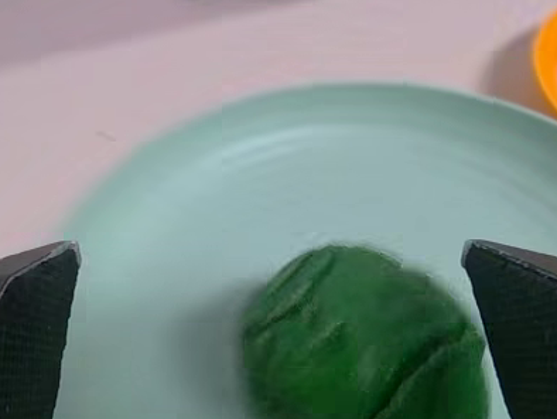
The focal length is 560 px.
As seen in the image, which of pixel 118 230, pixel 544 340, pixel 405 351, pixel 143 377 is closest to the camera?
pixel 544 340

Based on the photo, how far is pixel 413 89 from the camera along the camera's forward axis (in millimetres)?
233

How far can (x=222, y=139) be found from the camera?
0.229 m

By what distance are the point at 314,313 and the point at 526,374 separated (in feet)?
0.140

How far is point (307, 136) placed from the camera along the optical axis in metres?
0.232

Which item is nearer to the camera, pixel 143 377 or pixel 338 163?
pixel 143 377

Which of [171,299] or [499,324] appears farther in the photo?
[171,299]

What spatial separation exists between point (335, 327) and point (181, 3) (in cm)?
30.3

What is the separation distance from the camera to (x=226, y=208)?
0.205 m

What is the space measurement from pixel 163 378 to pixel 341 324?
61mm

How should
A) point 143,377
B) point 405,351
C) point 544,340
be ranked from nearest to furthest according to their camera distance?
point 544,340 → point 405,351 → point 143,377

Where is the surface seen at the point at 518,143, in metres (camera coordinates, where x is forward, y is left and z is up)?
(0.213, -0.087, 0.024)

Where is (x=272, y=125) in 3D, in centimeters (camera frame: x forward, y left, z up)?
(23.5, 0.3, 3.5)

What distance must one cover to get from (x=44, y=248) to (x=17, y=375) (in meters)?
0.027

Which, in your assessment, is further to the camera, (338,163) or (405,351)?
(338,163)

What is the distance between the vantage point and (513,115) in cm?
21.7

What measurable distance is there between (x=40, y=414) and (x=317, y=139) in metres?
0.171

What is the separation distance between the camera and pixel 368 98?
0.239m

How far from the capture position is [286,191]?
21.1 centimetres

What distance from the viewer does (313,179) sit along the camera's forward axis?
21.5 centimetres

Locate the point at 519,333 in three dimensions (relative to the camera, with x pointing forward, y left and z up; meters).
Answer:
(0.089, -0.037, -0.019)

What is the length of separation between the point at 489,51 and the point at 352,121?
3.78 inches

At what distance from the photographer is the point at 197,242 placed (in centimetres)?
19.3
